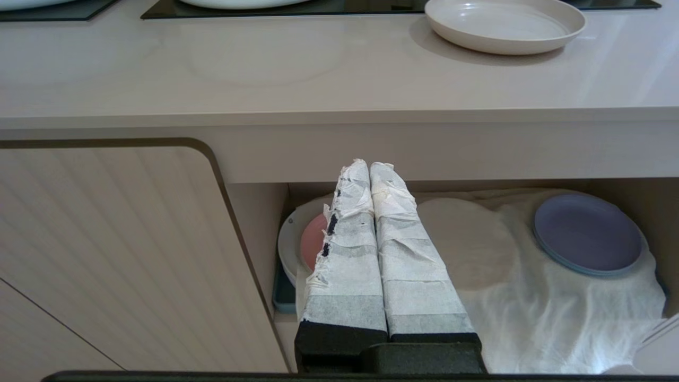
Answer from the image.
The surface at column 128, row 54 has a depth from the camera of 443 mm.
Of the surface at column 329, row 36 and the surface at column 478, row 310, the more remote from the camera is the surface at column 478, row 310.
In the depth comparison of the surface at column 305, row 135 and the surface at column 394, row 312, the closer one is the surface at column 394, row 312.
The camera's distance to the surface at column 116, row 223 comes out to 437 mm.
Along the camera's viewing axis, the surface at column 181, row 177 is 385 mm out.
